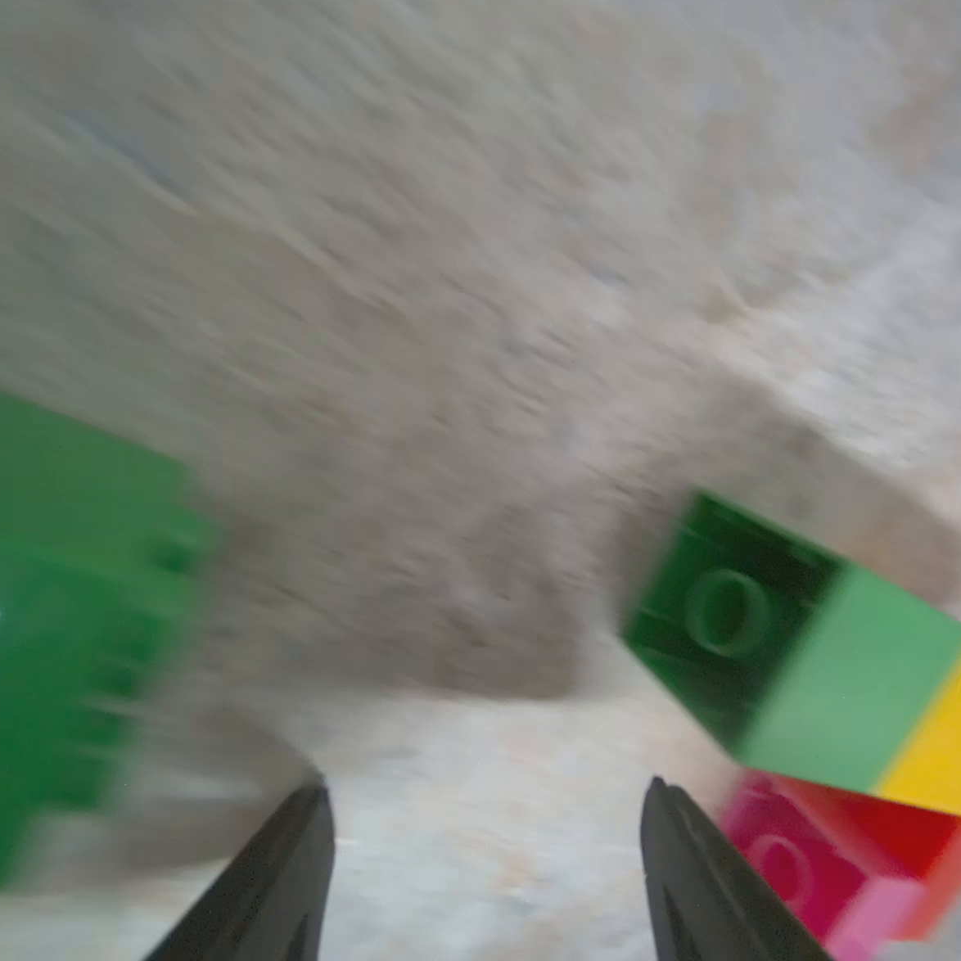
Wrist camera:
Is the green brick located at (814, 700) too wide relative to a 0.5 inches gripper opening?
1. Yes
2. No
Answer: 1.
Down or up in the picture: which way must the pink brick located at (851, 894) go to end up at the green brick located at (814, 700)?
1. down
2. up
Answer: 2.
To sit in the horizontal centre of the image, should the pink brick located at (851, 894) move right or left?
1. left
2. right
Answer: 1.
